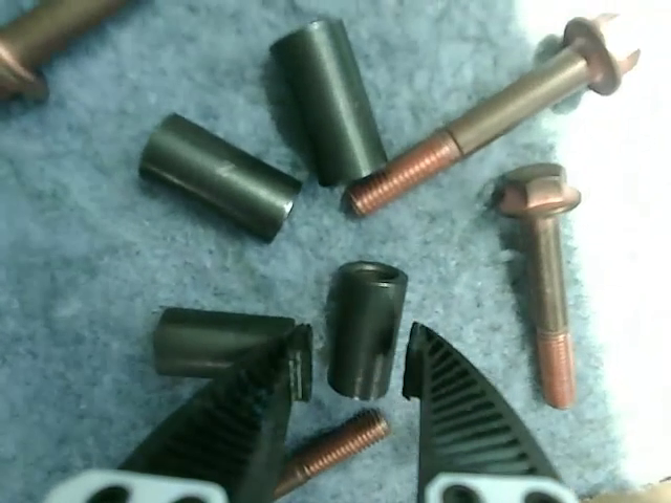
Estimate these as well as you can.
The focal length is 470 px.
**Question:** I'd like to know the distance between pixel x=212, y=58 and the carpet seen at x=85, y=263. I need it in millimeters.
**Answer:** 62mm

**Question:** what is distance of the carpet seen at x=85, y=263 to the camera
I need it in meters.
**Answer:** 0.124m

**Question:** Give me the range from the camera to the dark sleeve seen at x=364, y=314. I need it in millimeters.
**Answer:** 120mm

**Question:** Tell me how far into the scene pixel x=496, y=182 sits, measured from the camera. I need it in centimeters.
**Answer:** 12.7cm

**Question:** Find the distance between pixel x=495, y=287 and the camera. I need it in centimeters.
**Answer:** 13.7cm

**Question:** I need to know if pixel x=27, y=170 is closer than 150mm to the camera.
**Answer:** yes

